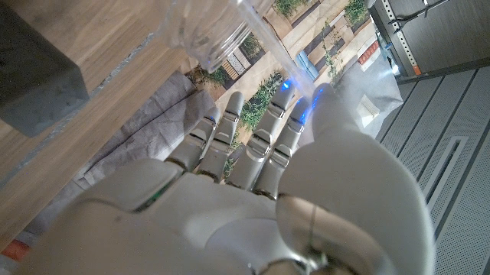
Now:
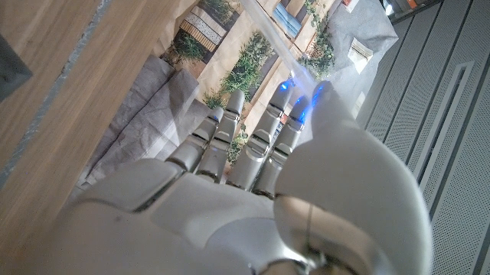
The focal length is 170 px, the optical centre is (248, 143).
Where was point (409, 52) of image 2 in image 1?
[410, 113]
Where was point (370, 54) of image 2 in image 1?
[376, 112]
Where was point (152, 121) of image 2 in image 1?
[163, 131]
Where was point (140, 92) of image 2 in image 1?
[158, 101]
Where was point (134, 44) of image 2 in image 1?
[166, 62]
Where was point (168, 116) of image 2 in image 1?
[180, 129]
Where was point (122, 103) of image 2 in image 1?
[139, 109]
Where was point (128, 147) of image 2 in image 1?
[133, 152]
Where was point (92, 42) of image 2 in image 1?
[134, 60]
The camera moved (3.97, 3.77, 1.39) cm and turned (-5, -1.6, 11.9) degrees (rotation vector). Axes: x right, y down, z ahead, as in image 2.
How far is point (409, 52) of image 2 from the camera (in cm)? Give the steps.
Same point in image 1: (410, 113)
Lens distortion: small, but non-square pixels can throw off triangulation
Depth by eye: about 152.3 cm
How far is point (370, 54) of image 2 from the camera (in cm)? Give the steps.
Same point in image 1: (376, 112)
Lens distortion: small, but non-square pixels can throw off triangulation
Depth by eye: about 77.2 cm
